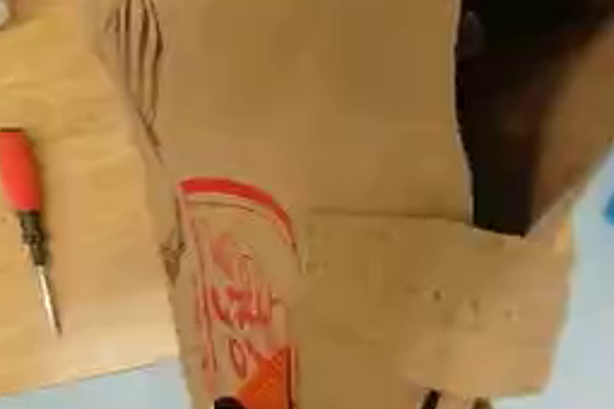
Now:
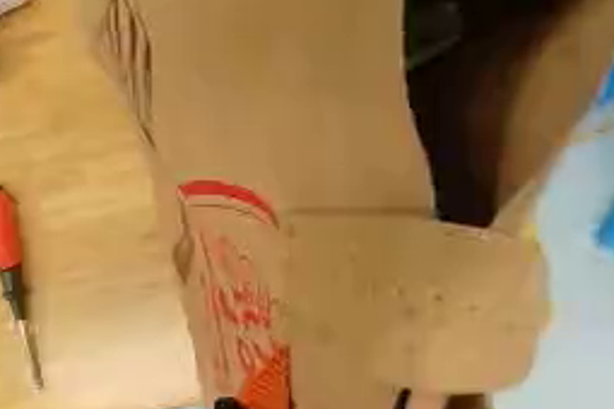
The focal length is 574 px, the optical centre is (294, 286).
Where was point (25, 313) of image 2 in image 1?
[44, 259]
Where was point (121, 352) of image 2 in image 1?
[140, 299]
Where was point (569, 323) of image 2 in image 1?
[577, 303]
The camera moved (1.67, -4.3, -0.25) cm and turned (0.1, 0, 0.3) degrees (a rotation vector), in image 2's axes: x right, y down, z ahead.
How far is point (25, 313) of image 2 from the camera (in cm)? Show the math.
In image 1: (44, 259)
Lens distortion: small
Without the rotation = (44, 259) rotated by (-0.1, 0, -0.3) degrees = (44, 261)
Disparity in y = 261 - 313 = -52 px
Pixels from centre = 261 - 286 = -25 px
Depth = (focal length × move down - pixels from centre × move ahead) / disparity = (574 × (-4.3) - (-25) × (-0.25)) / (-52) = (-2468.2 - 6.25) / (-52) = -2474.45 / (-52) = 47.6 cm
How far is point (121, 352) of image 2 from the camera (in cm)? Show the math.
In image 1: (140, 299)
Lens distortion: small
Without the rotation = (140, 299) rotated by (-0.1, 0, -0.3) degrees = (140, 301)
Disparity in y = 301 - 352 = -51 px
Pixels from centre = 301 - 286 = 15 px
Depth = (focal length × move down - pixels from centre × move ahead) / disparity = (574 × (-4.3) - 15 × (-0.25)) / (-51) = (-2468.2 - (-3.75)) / (-51) = -2464.45 / (-51) = 48.3 cm
